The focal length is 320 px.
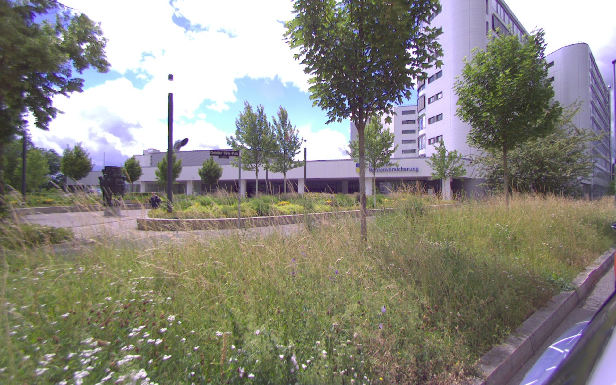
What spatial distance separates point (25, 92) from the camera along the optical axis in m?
10.9

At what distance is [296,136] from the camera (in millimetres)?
23282

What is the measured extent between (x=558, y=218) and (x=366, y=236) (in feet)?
16.7

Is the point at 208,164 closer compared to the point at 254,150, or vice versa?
the point at 254,150

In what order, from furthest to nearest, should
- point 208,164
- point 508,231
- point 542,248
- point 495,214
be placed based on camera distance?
point 208,164, point 495,214, point 508,231, point 542,248

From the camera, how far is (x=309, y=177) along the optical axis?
47.5 m

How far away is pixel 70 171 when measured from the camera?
101 feet

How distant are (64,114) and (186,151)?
53.1 meters

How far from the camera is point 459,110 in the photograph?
41.0 feet

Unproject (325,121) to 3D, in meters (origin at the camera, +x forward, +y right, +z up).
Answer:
(6.22, 0.43, 1.26)

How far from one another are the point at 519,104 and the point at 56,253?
12.9m

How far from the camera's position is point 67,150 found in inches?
1210

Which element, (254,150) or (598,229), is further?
(254,150)

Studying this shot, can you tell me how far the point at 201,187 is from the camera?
56.7m

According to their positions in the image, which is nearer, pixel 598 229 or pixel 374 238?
pixel 374 238

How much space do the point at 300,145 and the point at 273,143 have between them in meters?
3.97

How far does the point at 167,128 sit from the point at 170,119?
1.36 feet

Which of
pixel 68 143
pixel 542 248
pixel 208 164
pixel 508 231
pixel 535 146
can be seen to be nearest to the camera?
pixel 542 248

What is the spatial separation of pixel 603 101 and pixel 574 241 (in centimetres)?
9910

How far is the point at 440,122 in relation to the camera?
49.4 m

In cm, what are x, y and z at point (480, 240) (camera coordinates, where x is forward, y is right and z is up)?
(596, 330, -94)

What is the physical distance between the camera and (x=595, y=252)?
266 inches

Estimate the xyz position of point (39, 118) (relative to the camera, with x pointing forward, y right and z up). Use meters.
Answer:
(10.79, -8.95, 2.30)
